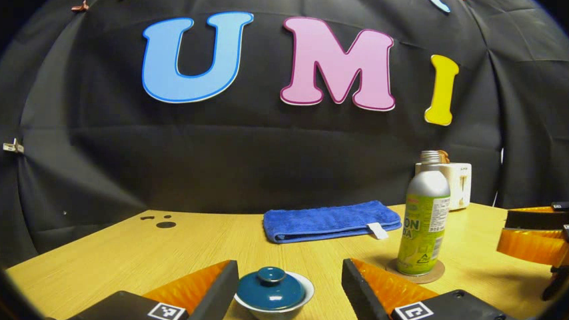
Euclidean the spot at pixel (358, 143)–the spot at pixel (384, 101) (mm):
171
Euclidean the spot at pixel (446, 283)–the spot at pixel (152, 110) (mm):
752
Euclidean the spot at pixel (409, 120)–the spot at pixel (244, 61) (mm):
536
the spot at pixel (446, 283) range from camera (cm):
17.4
